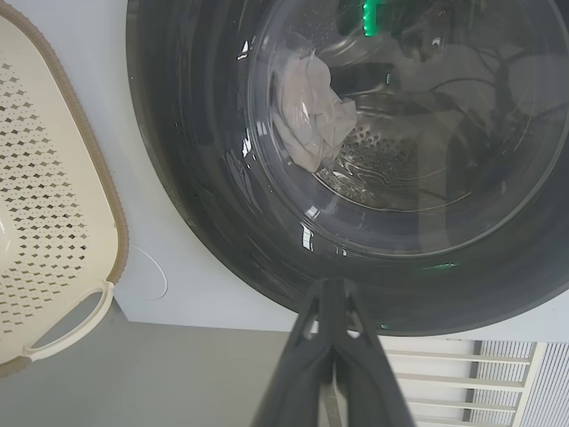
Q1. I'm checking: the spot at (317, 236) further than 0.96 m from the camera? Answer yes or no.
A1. no

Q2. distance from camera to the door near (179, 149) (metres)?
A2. around 0.344 m

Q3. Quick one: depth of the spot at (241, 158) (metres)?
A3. around 0.354 m

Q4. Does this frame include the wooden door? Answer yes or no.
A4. no

